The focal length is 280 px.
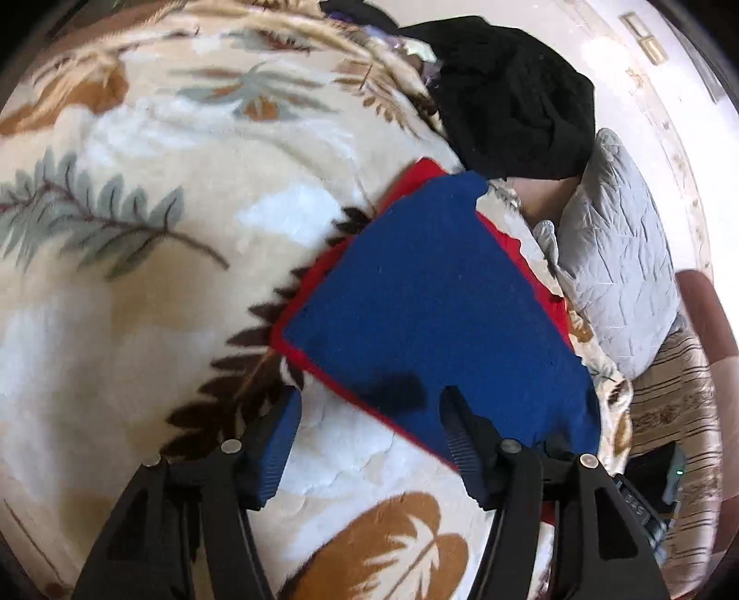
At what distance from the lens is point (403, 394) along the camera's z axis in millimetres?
141

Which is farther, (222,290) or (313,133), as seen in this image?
(313,133)

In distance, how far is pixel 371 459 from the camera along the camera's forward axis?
124 mm

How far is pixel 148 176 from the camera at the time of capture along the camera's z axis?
0.100 m

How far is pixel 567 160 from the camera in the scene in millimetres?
356

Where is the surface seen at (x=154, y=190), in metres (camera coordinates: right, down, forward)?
(-0.106, -0.063, 0.101)

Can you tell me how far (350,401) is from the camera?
128 mm

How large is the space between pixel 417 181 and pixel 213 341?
189mm

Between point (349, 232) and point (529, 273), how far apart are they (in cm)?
25.8

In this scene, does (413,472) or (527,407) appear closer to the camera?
(413,472)

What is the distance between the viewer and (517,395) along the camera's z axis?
190 millimetres

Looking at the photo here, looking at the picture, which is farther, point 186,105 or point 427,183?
point 427,183

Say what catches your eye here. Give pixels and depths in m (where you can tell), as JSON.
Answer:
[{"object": "leaf-patterned blanket", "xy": [139, 259], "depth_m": 0.090}, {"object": "grey quilted pillow", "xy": [614, 273]}]

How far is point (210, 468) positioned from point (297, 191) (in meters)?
0.137

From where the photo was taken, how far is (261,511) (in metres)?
0.086

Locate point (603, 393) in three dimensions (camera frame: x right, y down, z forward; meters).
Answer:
(0.456, 0.147, 0.392)

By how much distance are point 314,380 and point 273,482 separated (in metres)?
0.055

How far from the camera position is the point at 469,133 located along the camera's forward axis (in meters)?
0.336
